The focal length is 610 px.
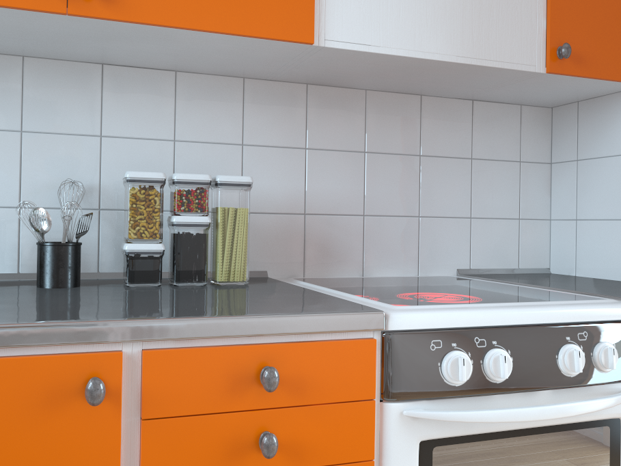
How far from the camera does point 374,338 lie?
1070 millimetres

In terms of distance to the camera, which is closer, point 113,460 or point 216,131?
point 113,460

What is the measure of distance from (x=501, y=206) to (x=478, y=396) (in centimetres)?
97

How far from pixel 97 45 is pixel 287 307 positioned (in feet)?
2.52

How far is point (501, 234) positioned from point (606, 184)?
336 millimetres

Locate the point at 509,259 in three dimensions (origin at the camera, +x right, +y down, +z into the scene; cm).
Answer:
(64, 9, 199)

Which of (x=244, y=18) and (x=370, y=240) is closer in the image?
(x=244, y=18)

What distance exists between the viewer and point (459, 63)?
4.91 ft

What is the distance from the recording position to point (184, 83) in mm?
1587

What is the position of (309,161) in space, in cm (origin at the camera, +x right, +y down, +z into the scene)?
(0, -20, 173)

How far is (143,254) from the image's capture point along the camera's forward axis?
4.43ft

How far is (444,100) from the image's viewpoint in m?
1.89

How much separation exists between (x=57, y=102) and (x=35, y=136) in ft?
0.33

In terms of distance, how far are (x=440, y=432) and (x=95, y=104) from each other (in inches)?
43.6

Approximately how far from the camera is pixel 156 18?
3.96ft

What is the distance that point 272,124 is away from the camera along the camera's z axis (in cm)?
168

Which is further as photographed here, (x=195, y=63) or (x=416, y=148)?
(x=416, y=148)

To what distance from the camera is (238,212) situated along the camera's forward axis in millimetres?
1435

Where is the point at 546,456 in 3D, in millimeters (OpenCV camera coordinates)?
(456, 432, 1204)

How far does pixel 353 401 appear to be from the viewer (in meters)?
1.05

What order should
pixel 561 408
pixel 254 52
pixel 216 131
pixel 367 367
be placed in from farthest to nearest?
1. pixel 216 131
2. pixel 254 52
3. pixel 561 408
4. pixel 367 367

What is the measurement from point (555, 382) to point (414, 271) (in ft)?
2.34

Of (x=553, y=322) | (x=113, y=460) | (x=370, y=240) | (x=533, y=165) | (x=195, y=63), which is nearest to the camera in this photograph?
(x=113, y=460)
